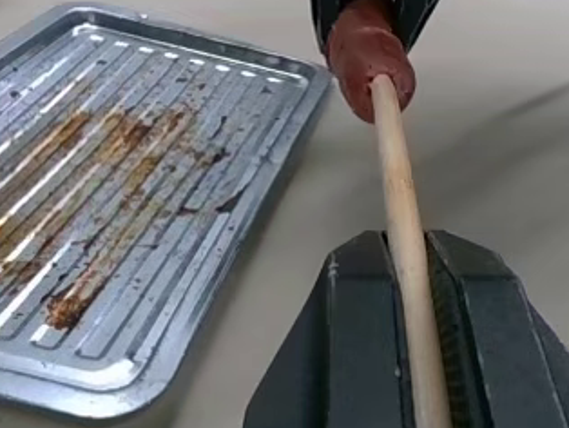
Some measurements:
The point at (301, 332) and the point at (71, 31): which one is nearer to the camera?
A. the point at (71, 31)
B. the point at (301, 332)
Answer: B.
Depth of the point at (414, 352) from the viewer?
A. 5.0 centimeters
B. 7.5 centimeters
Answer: B.
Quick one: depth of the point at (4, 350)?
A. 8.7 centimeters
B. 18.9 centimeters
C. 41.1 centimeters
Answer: B.
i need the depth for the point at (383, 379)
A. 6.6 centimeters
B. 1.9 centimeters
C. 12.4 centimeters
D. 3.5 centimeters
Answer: A.
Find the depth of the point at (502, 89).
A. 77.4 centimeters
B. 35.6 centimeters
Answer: B.
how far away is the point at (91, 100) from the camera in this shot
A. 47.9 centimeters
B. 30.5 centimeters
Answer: B.
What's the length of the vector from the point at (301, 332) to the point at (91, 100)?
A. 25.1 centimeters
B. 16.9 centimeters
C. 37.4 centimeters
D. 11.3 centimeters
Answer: A.
